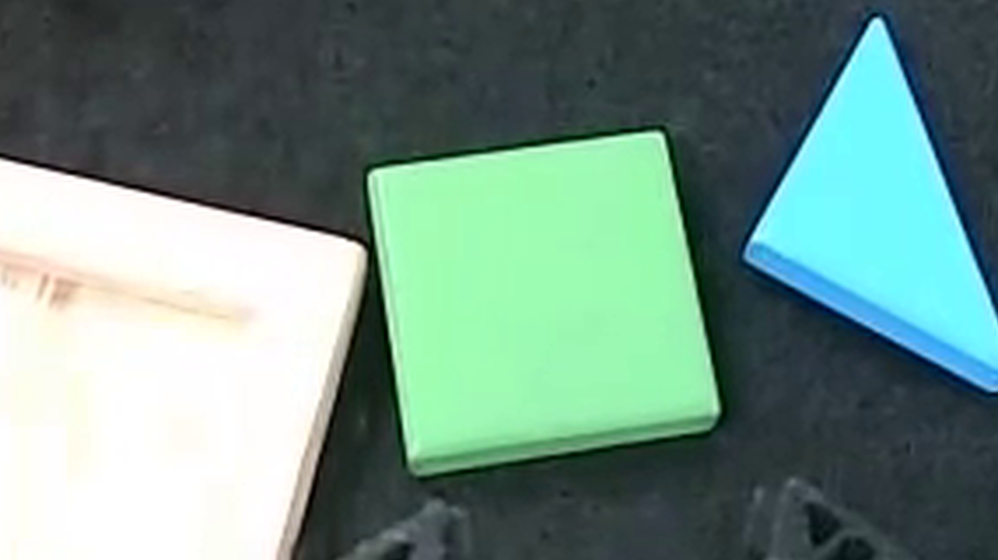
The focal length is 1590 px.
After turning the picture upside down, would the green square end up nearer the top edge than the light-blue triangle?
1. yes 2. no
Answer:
1
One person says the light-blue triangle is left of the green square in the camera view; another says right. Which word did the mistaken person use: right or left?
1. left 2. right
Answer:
1
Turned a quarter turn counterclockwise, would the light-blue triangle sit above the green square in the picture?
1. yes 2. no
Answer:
1
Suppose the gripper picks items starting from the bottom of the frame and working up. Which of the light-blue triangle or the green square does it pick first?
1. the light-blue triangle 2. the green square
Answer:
2
